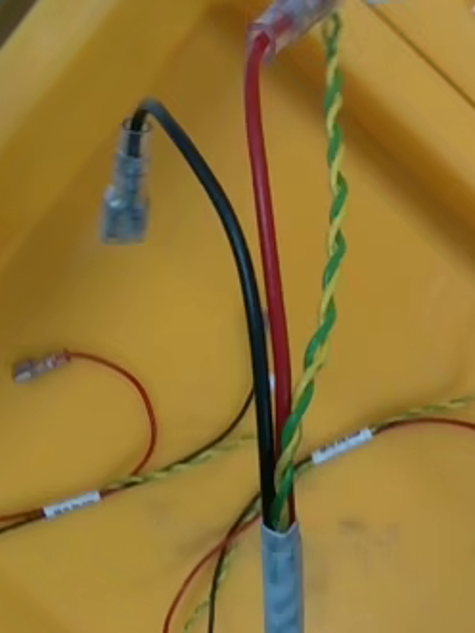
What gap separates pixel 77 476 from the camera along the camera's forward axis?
296mm

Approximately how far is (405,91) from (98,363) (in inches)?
6.03

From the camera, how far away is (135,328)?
0.281 metres

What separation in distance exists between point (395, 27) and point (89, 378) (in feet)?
0.550

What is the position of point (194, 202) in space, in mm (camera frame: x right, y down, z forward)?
(-15, -40, 268)

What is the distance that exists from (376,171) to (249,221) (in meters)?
0.047

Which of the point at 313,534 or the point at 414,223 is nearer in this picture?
the point at 414,223

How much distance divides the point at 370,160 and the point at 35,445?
16.5 cm

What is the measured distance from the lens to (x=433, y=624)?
29.0 cm

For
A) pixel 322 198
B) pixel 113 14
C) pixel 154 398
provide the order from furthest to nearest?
1. pixel 154 398
2. pixel 322 198
3. pixel 113 14

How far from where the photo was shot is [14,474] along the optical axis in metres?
0.300

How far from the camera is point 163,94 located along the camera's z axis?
0.262 m

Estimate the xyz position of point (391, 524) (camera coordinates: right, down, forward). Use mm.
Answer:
(58, 79, 283)

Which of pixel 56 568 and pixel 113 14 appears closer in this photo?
pixel 113 14

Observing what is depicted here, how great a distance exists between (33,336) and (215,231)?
0.080 metres

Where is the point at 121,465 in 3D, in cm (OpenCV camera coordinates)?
(-4.4, 5.7, 29.3)

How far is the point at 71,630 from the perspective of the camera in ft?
1.022

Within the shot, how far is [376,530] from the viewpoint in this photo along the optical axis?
284mm

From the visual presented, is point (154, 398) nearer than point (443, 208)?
No

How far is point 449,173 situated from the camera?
0.201m

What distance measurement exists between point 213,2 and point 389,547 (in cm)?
20.5

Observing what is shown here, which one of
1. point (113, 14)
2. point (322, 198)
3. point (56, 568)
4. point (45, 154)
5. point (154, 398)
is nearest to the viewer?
point (113, 14)

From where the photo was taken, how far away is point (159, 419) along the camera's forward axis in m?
0.287
